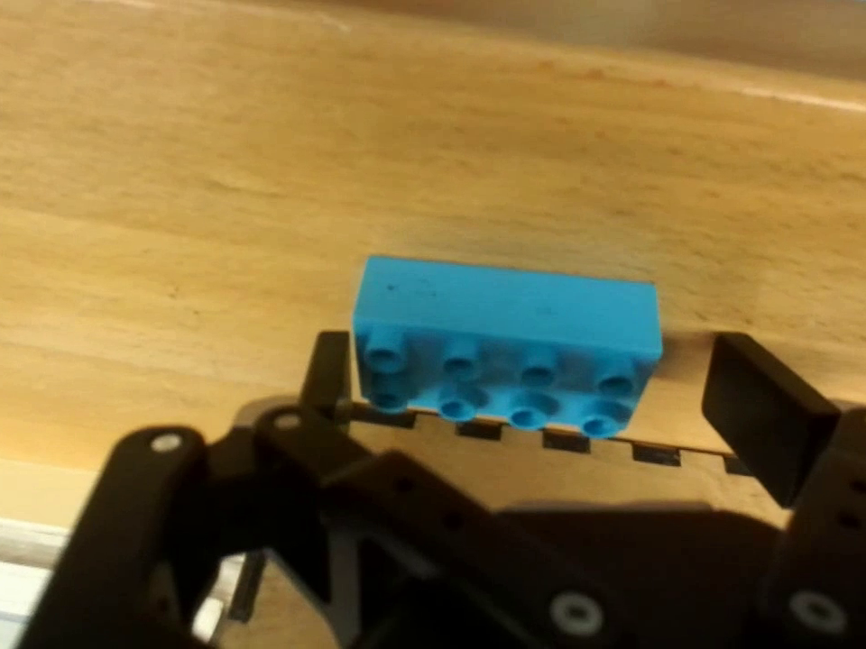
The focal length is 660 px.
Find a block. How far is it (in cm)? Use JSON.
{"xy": [511, 312], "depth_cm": 13.9}
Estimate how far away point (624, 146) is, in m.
0.119
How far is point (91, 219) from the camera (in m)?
0.155
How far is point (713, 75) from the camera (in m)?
0.108
